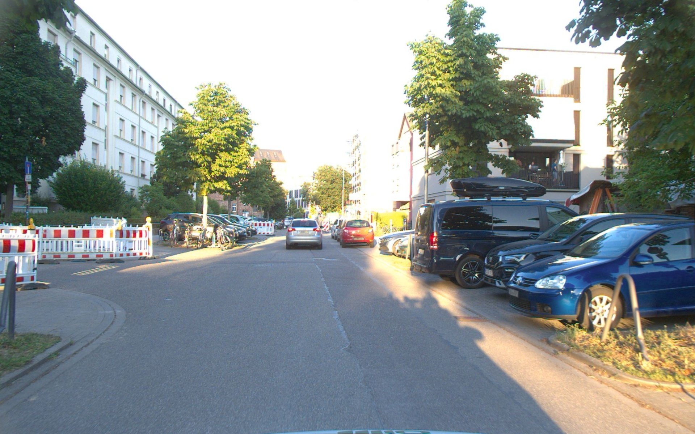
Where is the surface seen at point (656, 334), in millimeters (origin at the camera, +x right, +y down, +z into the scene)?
(3757, 1433, 7248)

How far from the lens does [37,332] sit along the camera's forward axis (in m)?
7.73

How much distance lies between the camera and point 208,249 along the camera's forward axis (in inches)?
1065

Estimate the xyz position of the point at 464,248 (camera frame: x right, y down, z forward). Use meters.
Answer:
(2.48, 0.75, 13.03)

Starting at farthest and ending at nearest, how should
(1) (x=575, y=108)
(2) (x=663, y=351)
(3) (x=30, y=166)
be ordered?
(1) (x=575, y=108) > (3) (x=30, y=166) > (2) (x=663, y=351)

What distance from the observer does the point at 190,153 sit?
1059 inches

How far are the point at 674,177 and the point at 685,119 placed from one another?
1119 cm

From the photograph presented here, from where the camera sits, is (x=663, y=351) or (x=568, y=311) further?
(x=568, y=311)

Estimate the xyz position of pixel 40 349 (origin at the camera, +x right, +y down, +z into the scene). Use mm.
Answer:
(-3480, 1442, 6499)

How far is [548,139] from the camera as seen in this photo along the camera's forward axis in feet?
127

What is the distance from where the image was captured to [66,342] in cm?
700

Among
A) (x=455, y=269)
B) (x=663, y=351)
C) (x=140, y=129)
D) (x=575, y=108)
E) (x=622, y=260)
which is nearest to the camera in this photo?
(x=663, y=351)

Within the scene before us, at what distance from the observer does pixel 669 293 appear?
8.18 m

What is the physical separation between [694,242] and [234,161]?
71.2 ft

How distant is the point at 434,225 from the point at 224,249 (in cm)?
1570

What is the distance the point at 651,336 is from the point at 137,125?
58.5 m

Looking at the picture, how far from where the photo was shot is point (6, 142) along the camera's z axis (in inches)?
932

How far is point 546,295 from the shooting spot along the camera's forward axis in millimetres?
8138

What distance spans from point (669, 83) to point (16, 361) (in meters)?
8.11

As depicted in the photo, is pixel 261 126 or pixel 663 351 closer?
pixel 663 351

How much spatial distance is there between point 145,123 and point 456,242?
55703mm

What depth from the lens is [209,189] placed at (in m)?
27.9

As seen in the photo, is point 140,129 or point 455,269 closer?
point 455,269
